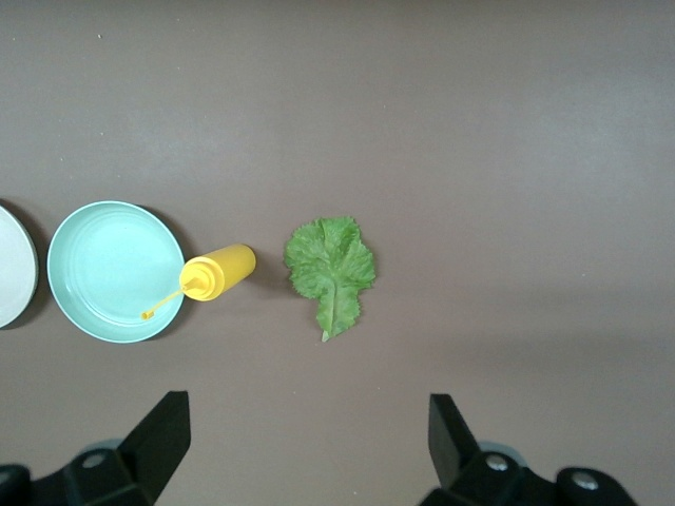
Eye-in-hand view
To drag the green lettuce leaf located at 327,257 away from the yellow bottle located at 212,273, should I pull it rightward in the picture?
yes

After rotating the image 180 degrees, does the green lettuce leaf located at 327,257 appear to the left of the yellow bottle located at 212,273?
yes

